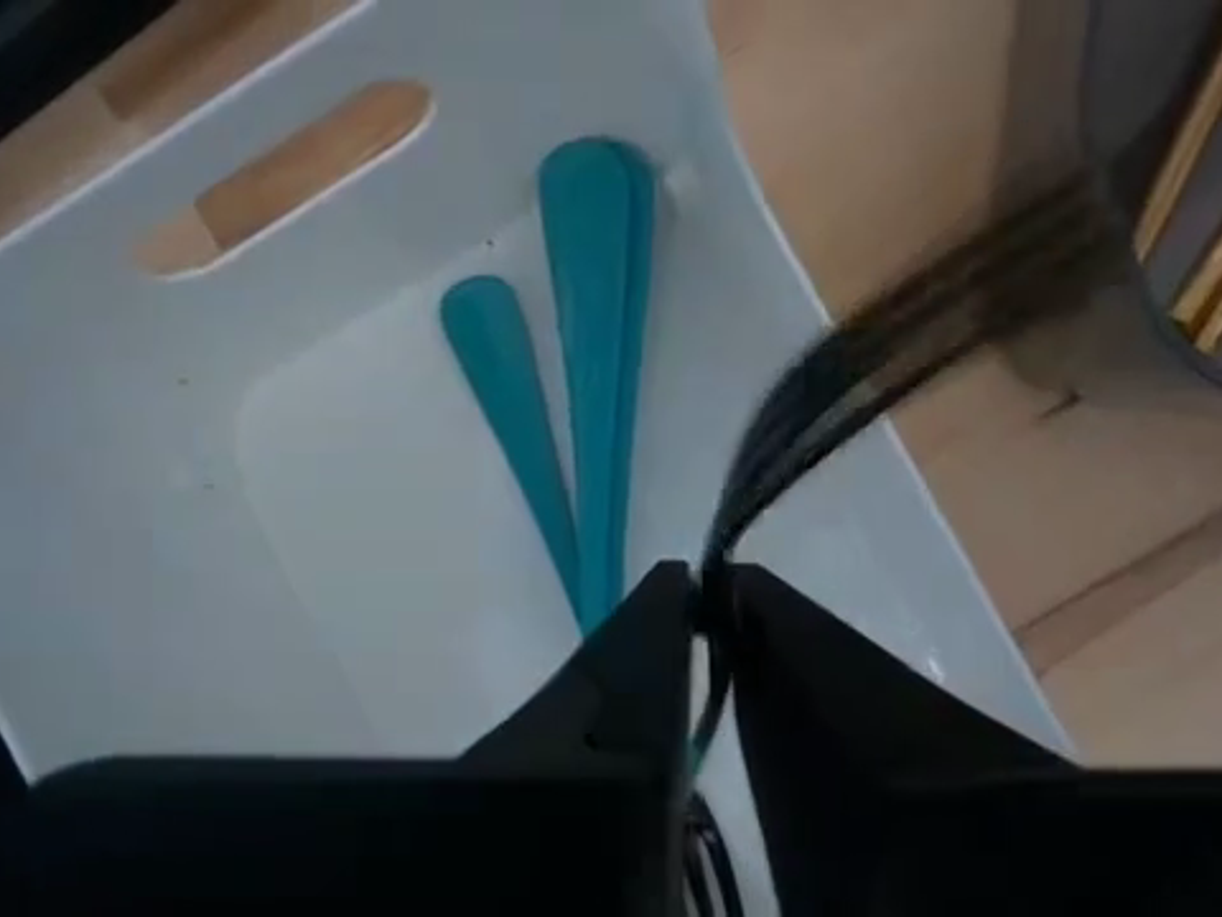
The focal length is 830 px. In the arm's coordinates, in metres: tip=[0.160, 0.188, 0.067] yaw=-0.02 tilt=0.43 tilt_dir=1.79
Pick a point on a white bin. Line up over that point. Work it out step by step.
White bin: pixel (57, 510)
Where the gripper would land: (731, 573)
Offset right in the image ≈ -0.115 m
Offset up in the image ≈ 0.013 m
Image right, in the arm's axes = (cos(yaw), sin(yaw)) = (cos(-0.02), sin(-0.02)) = (1.000, -0.020)
Image up, in the arm's axes = (-sin(yaw), cos(yaw)) = (0.020, 1.000)
Move = offset right × image right + offset up × image up = -0.115 × (1.000, -0.020) + 0.013 × (0.020, 1.000) = (-0.115, 0.015) m
Goal = tip + move = (0.160, 0.188) + (-0.115, 0.015) = (0.045, 0.203) m
Distance to move = √((-0.115)² + 0.015²) = 0.116 m
Lined up before moving (within 0.02 m)? 0.116 ≥ 0.02, so no
